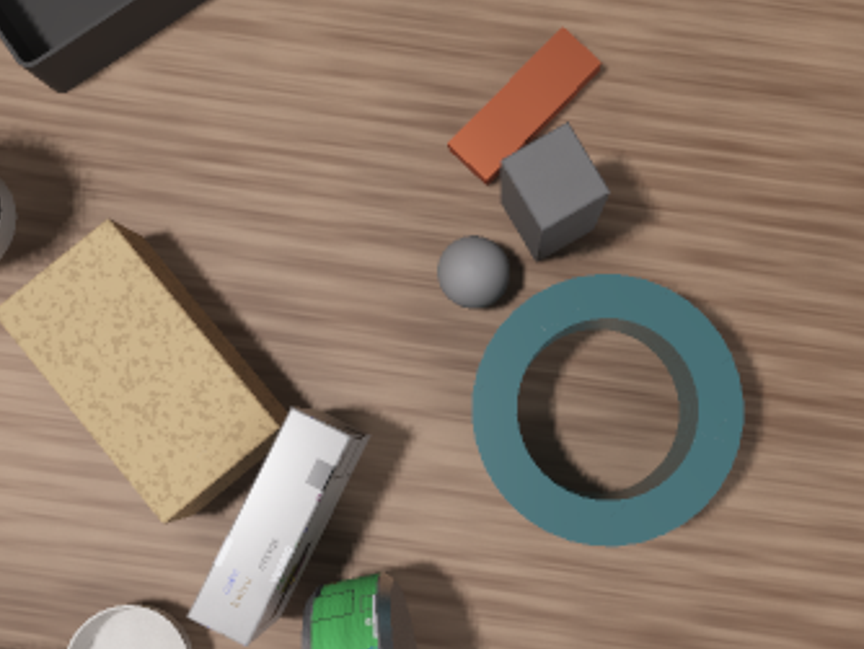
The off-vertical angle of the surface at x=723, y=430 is 90°.
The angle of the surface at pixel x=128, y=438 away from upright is 90°.
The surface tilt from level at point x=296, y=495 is 0°.
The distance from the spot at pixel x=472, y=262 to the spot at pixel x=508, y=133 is 6.9 centimeters.
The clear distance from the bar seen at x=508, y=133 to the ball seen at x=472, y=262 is 2.7 centimeters.
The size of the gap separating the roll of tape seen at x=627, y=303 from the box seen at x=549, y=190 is 1.8 centimeters.
